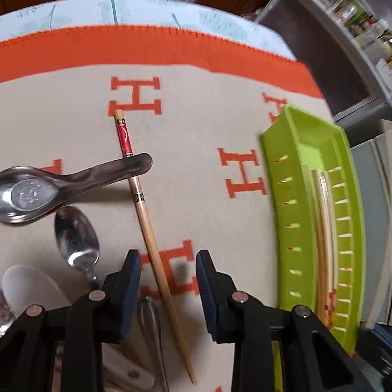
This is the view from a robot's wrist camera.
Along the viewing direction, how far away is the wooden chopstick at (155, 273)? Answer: Relative to the camera, the wooden chopstick at (155, 273) sits at a depth of 142 mm.
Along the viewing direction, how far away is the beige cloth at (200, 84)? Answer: Relative to the camera, the beige cloth at (200, 84) sits at a depth of 196 mm.
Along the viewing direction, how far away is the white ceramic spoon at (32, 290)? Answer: Relative to the camera, the white ceramic spoon at (32, 290) sits at a depth of 98 mm.
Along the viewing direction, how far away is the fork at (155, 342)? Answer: Relative to the camera, the fork at (155, 342) sits at a depth of 130 mm.
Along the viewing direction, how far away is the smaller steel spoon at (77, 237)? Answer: Relative to the camera, the smaller steel spoon at (77, 237) sits at a depth of 120 mm.
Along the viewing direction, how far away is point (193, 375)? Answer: Relative to the camera, point (193, 375) sits at a depth of 133 mm.
